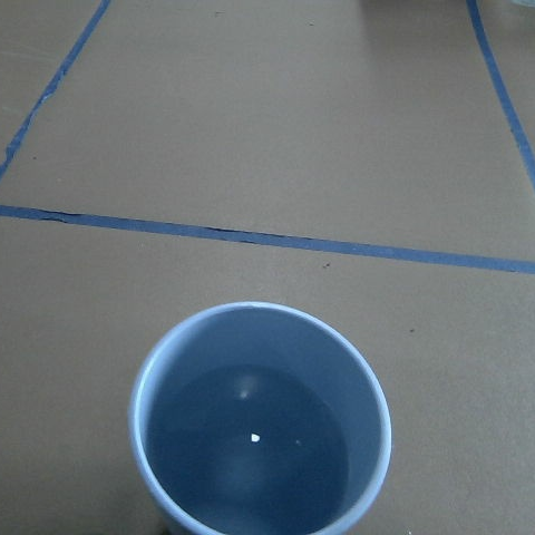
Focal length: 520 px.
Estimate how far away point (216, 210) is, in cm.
35.9
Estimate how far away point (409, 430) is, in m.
0.26
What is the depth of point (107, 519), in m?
0.23
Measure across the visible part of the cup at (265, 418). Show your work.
True span ≈ 7.7 cm
Endpoints: (129, 418), (389, 418)
Apparent span = 389 − 129 = 260 px
